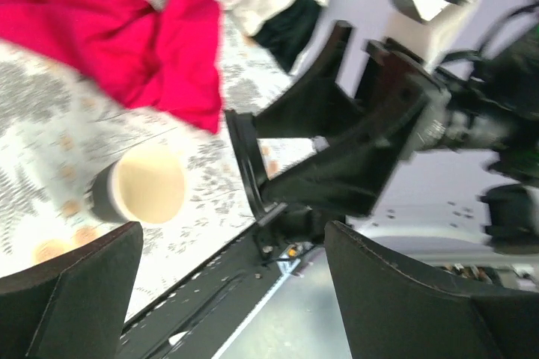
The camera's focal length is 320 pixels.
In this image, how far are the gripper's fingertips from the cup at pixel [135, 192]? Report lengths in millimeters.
203 millimeters
